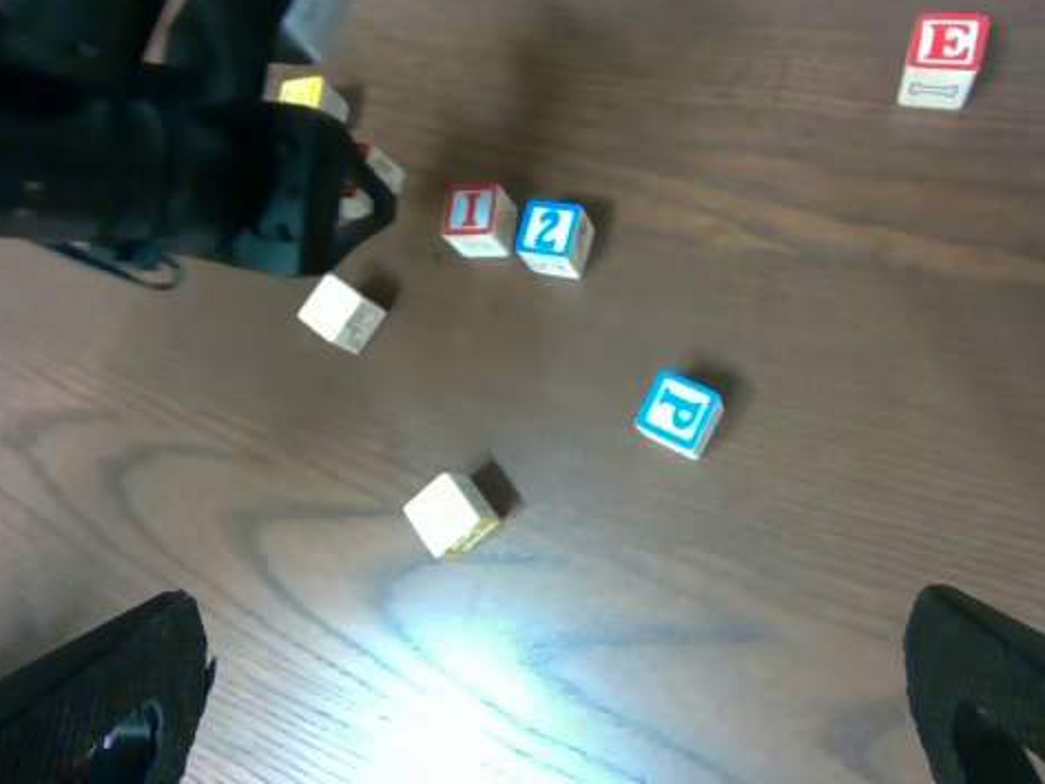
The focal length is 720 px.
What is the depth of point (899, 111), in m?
0.36
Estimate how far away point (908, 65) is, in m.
0.33
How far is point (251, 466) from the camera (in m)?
0.43
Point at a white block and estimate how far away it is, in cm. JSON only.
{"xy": [342, 315], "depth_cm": 39.4}
